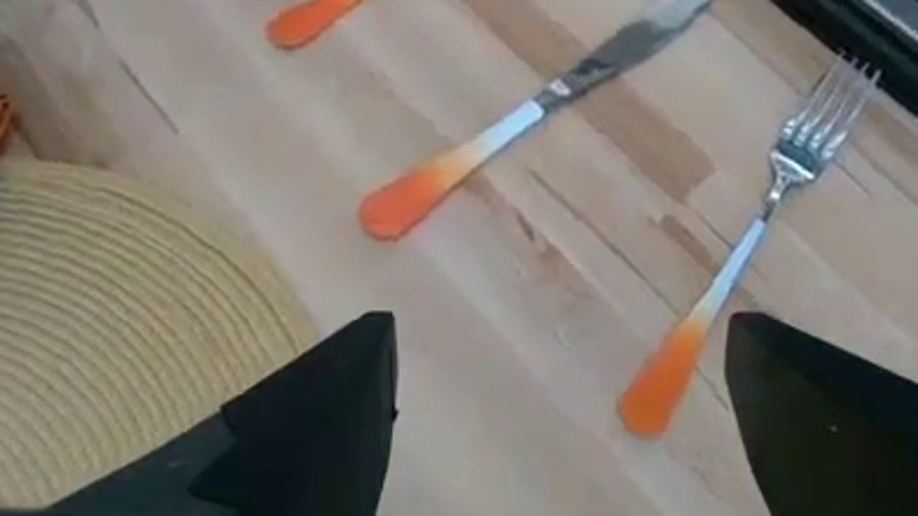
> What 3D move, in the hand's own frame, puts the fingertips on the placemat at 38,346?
left 202 mm, down 103 mm, forward 179 mm
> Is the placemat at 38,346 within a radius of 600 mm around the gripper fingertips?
yes
